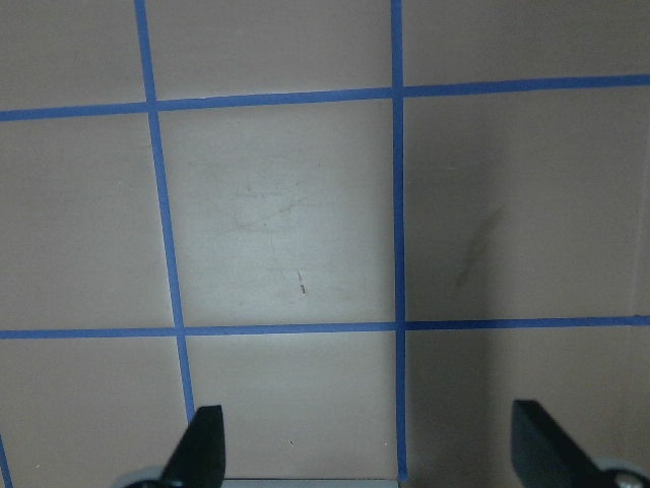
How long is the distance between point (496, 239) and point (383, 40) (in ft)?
0.722

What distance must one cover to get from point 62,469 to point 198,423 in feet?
1.856

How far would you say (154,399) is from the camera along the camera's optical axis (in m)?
0.534

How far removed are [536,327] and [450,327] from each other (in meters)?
0.089

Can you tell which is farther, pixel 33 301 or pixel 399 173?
pixel 33 301

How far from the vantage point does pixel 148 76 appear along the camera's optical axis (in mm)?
453

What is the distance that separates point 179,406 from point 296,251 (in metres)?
0.226

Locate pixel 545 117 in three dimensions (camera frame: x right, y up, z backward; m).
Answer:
(0.199, 0.119, -0.445)

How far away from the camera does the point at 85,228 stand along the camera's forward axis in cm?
49.1

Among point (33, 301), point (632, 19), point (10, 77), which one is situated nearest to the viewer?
point (632, 19)

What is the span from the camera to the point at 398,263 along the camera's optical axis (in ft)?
1.589

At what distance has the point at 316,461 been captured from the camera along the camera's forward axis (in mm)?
539

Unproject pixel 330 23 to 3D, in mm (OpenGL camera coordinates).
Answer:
(-3, 201, -432)

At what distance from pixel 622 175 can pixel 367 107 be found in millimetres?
254

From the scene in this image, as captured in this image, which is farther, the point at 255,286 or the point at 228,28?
the point at 255,286

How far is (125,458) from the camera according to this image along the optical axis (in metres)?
0.556

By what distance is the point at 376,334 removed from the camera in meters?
0.500

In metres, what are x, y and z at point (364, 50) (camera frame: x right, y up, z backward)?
(0.028, 0.179, -0.437)

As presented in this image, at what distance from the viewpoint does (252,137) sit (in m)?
0.462

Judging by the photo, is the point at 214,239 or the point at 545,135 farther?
the point at 214,239

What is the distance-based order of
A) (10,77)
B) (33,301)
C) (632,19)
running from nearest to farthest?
(632,19) → (10,77) → (33,301)

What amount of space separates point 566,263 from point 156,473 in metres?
0.515

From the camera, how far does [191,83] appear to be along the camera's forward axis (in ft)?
1.484
